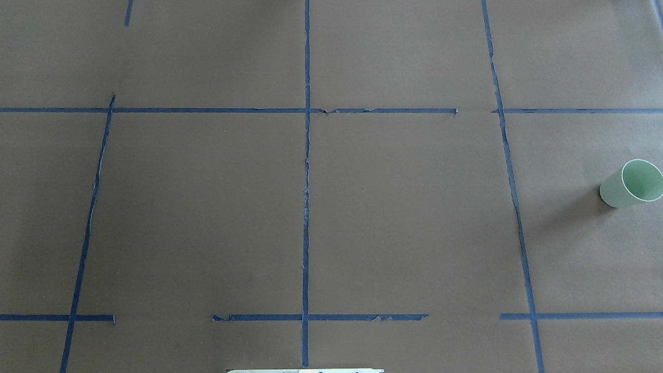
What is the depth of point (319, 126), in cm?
88.6
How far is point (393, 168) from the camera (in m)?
0.857
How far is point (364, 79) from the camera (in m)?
0.928
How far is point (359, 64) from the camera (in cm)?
93.8
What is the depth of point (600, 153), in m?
0.865
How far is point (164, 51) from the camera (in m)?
0.939
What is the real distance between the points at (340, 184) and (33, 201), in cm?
58.0
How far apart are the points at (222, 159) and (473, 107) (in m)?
0.521
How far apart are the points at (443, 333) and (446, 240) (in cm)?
16.0
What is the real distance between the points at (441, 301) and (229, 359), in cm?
37.7
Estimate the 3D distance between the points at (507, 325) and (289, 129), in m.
0.535
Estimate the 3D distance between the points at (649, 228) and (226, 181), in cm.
80.5
